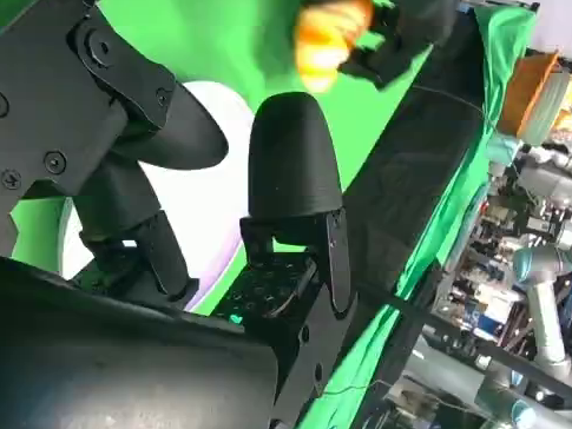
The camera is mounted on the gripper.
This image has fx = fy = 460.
depth of the spot at (177, 286): 147 millimeters
far object the spot at (369, 170) vs the held bread near (331, 21): the spot at (369, 170)
which farther the spot at (254, 191) vs the spot at (224, 230): the spot at (224, 230)
real distance the held bread near (331, 21) to the spot at (254, 191): 291 millimeters
the spot at (402, 120) depth value: 1097 millimeters
the spot at (219, 198) depth from viewpoint: 397 millimeters
distance from camera to the spot at (137, 196): 131 millimeters
